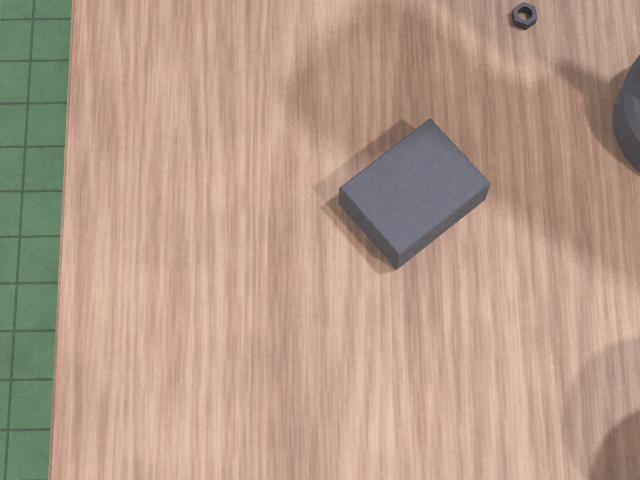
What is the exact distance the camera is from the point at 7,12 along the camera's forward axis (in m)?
1.478

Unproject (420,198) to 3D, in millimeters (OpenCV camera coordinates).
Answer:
(52, -22, 691)

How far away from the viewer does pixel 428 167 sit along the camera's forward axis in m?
0.697

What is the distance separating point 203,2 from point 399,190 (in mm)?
167

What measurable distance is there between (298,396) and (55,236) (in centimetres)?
76.4

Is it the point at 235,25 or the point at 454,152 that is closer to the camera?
the point at 454,152

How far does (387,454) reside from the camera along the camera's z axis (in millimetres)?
674

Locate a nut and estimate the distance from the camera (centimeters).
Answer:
[524,9], 75.2 centimeters

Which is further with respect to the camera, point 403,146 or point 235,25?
point 235,25

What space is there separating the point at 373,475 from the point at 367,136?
0.610 ft

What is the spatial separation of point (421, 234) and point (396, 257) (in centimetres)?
1.8

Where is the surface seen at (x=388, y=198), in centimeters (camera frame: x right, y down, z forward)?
(3.6, -2.2, 69.1)

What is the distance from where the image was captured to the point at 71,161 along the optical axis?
28.53 inches

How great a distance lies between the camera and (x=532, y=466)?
67.2 centimetres

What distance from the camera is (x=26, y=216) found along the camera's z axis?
1.401 metres

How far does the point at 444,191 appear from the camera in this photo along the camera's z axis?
69.2 centimetres

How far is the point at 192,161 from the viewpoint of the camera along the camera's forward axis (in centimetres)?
72.5
